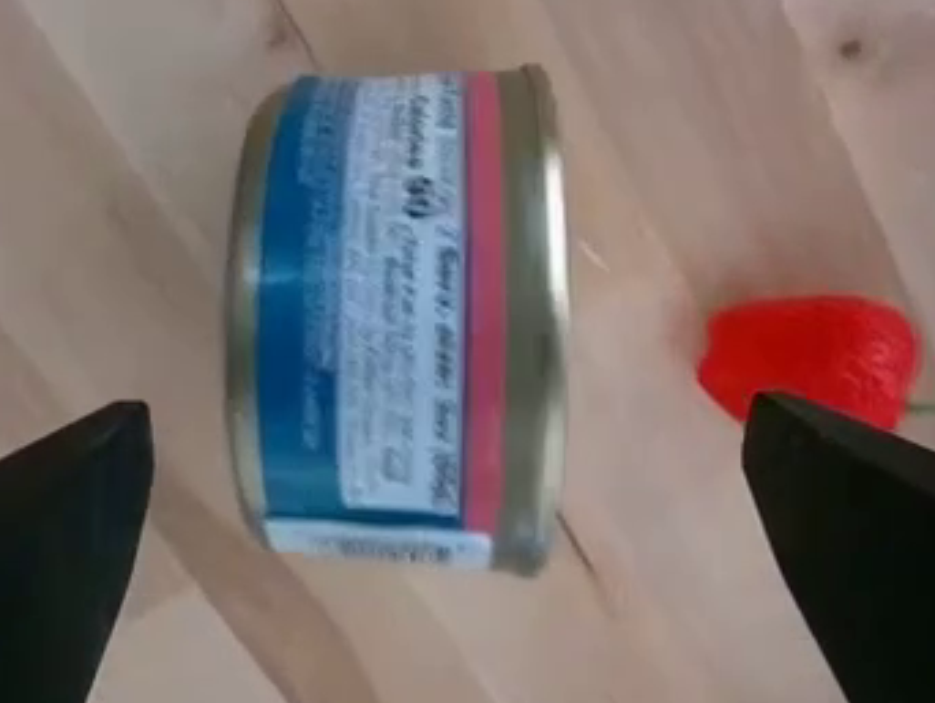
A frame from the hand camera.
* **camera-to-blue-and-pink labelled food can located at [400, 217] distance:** 12 cm.
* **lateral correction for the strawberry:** Right.
